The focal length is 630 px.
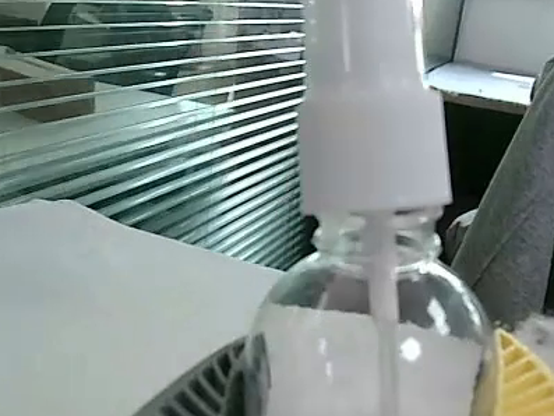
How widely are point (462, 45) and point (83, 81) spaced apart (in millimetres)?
1642

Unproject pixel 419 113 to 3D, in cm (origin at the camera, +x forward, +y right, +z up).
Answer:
(9.6, 2.2, 1.5)

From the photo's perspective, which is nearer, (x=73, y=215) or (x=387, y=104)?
(x=387, y=104)

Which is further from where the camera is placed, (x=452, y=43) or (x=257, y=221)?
(x=452, y=43)

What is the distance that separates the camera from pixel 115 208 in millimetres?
804

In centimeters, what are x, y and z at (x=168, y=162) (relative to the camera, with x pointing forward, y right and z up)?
(88.6, -14.9, 6.2)

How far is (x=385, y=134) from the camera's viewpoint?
0.311 ft

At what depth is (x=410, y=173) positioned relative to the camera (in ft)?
0.312

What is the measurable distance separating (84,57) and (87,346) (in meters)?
0.417

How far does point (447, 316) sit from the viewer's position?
98mm

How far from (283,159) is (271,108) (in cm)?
11.2

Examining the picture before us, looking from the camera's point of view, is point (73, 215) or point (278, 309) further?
point (73, 215)

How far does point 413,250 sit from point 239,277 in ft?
1.361

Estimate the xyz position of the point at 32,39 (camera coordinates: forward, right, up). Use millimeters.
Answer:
(667, -244, 169)

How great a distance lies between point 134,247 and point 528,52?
72.20 inches

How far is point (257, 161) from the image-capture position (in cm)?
108.1

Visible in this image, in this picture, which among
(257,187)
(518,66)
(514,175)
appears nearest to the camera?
(514,175)

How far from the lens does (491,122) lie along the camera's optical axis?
149.6cm

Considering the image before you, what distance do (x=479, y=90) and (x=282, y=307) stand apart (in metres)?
1.563

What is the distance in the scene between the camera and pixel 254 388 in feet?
0.346

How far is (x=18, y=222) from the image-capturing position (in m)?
0.582

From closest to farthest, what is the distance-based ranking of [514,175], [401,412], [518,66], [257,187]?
[401,412], [514,175], [257,187], [518,66]

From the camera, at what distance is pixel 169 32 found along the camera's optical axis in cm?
83.4
